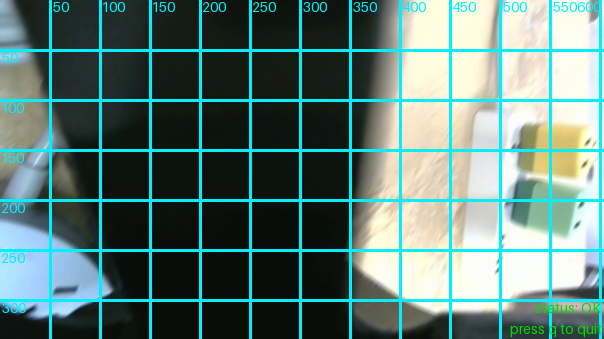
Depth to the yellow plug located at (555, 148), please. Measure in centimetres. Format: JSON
{"value_cm": 30.1}
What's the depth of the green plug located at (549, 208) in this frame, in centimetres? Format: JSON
{"value_cm": 31.1}
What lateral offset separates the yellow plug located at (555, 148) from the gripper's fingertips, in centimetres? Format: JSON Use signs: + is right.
{"right_cm": 22.9}
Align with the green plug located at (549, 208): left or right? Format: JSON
{"value": "right"}
